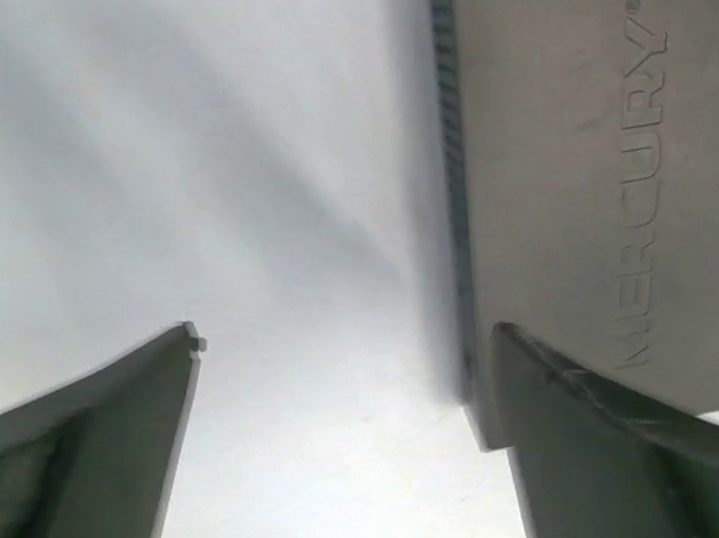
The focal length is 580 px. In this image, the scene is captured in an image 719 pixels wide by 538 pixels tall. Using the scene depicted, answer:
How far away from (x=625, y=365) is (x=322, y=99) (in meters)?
0.123

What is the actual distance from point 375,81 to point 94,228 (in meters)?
0.094

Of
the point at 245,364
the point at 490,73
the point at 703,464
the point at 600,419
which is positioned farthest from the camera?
the point at 245,364

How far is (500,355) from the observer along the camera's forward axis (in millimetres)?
152

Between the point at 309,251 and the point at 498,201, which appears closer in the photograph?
the point at 498,201

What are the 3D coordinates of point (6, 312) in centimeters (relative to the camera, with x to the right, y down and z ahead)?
(-11.1, 1.4, 18.0)

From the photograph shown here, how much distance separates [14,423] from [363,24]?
0.130 metres

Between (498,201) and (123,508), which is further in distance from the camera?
(498,201)

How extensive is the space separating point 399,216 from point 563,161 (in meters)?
0.052

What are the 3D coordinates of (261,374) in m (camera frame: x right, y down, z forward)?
(-0.034, 0.037, 0.201)

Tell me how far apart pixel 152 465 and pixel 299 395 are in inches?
3.47

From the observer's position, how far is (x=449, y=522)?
0.240 meters

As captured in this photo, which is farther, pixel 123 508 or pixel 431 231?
pixel 431 231

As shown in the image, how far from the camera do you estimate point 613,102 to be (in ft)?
0.491

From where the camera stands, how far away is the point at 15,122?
0.519ft

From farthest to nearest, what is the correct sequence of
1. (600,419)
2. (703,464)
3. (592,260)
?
(592,260) > (600,419) > (703,464)

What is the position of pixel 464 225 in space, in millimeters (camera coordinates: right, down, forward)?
(30, -12, 166)

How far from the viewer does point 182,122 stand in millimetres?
165

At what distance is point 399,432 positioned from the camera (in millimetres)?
218

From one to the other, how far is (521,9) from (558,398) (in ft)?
0.297

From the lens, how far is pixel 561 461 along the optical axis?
106mm

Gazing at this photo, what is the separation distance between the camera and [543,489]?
11.7 cm

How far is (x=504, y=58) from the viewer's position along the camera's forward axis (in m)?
0.142
